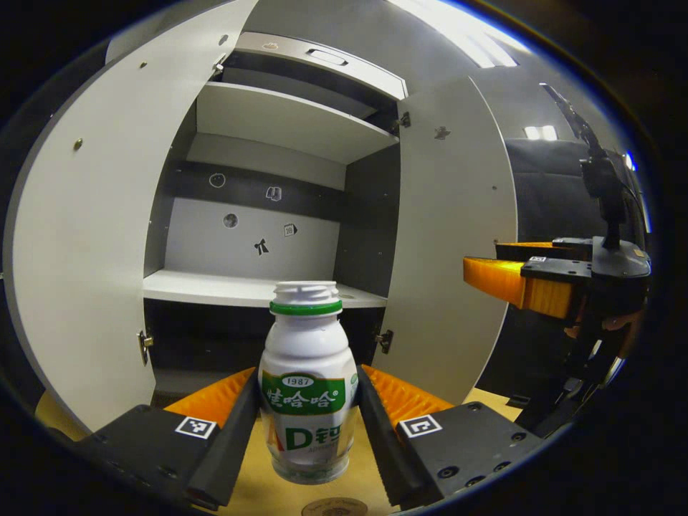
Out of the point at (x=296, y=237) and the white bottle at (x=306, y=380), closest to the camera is the white bottle at (x=306, y=380).
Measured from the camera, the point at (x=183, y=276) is 40.0 centimetres away.
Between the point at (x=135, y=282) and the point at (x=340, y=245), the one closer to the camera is the point at (x=135, y=282).
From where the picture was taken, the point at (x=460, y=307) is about 35.2 centimetres away.
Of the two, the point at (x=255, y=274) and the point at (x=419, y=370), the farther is the point at (x=255, y=274).
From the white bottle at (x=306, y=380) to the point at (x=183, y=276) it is 44.6 centimetres.
